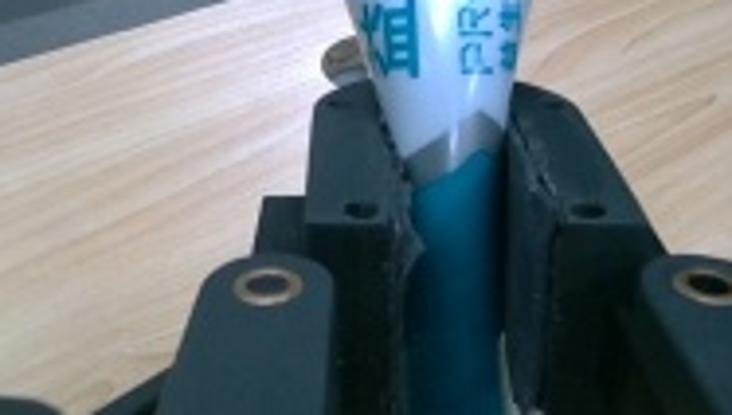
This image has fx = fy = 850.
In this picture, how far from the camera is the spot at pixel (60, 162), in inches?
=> 13.0 in.
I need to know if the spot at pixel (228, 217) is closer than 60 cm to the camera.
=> Yes.
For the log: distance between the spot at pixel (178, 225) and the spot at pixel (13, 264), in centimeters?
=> 5.6 cm.
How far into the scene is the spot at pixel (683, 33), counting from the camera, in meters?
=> 0.401 m.
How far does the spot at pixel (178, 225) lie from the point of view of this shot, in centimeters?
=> 30.7 cm.
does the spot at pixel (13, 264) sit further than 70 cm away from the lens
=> No.
